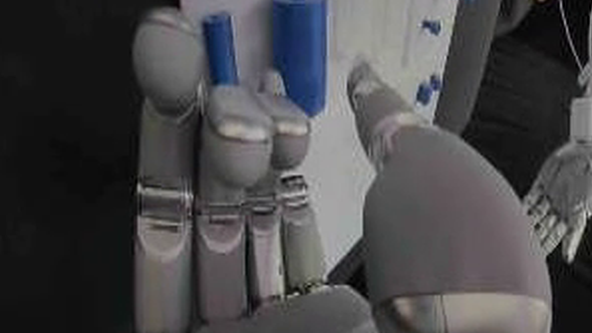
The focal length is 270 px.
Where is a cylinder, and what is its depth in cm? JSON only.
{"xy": [303, 46], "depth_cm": 13.9}
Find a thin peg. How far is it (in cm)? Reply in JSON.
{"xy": [220, 46], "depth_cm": 12.0}
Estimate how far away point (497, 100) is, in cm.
166.7
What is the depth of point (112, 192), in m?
0.118
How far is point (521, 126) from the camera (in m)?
1.453
